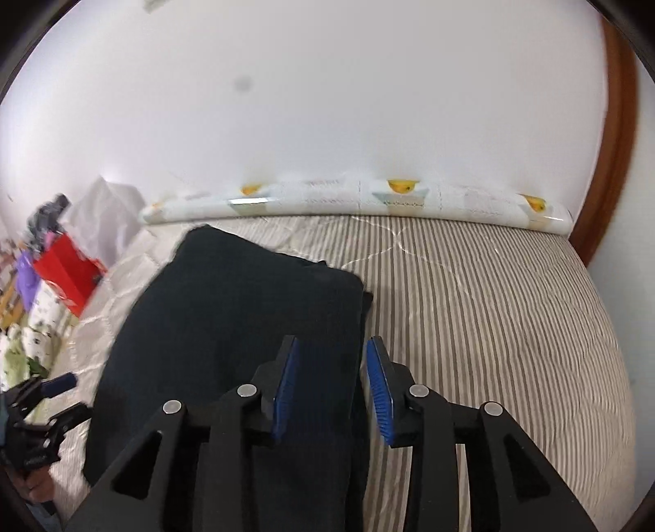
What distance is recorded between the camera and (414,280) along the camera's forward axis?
12.15 inches

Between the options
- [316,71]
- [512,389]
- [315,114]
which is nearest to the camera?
[512,389]

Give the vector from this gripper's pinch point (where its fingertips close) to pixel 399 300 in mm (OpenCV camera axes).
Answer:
(77, -7, 159)

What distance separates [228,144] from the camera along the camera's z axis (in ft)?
1.373

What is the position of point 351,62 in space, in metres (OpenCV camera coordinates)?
(0.031, -0.339, 0.302)

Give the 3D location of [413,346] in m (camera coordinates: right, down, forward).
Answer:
(0.082, 0.073, 0.243)

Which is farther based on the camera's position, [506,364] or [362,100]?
[362,100]

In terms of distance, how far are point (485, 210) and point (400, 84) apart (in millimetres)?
261

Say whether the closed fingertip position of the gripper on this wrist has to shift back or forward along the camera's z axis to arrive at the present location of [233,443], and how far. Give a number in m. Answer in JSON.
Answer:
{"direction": "back", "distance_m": 0.077}

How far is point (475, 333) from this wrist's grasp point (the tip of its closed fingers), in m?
0.195

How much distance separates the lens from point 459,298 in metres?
0.282

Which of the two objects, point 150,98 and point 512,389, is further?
point 150,98

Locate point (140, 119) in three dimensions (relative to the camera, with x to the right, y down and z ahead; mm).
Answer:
(-427, -345, 365)

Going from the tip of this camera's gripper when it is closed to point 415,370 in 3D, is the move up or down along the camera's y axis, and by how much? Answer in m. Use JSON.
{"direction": "down", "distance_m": 0.055}

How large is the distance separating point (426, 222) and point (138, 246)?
578mm

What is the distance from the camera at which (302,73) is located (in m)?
0.323

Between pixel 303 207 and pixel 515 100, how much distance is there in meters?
0.451

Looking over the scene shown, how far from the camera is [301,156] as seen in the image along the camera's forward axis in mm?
428

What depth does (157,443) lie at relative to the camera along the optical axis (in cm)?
4.9

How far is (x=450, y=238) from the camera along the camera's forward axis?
367mm

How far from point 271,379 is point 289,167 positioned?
0.435 meters

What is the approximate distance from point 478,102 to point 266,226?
17.16 inches

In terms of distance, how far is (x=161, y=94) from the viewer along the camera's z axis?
0.331 metres

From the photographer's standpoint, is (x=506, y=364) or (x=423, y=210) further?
(x=423, y=210)

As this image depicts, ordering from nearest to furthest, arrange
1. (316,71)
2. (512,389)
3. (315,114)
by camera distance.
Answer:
1. (512,389)
2. (316,71)
3. (315,114)

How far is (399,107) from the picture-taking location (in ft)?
1.140

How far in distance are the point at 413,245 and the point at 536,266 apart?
0.703ft
